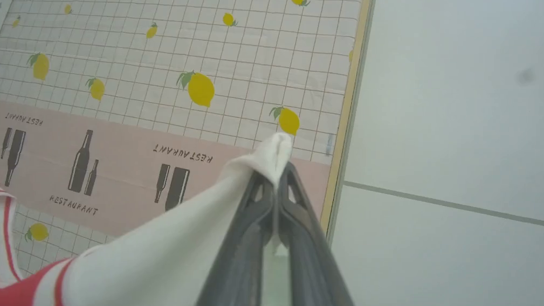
Prompt: What's the depth of point (122, 22) in this frame? A rough figure will do.
Response: Estimated at 796 mm.

Prompt: Range to point (471, 173)? A rough figure will do.
Response: Approximately 733 mm.

Prompt: Distance of point (441, 44) from the lens? A rough figure will do.
Response: It's about 790 mm away.

Prompt: In this picture, how far from the camera is point (15, 130)? A rough figure will do.
Response: Estimated at 788 mm.

Prompt: If I drew a straight line from point (441, 44) to point (471, 173), how long would it be? A rough figure will do.
Response: It comes to 389 mm.

Prompt: Not the pixel distance, the real one: how far is point (486, 172) from point (376, 272)? A rough figure will do.
Response: About 408 mm, straight-line.

Prompt: What's the depth to point (22, 75)? A rough figure will do.
Response: That's 818 mm.

Prompt: Find the distance between point (486, 172) and the camera. A rough figure will do.
Response: It's 727 mm away.

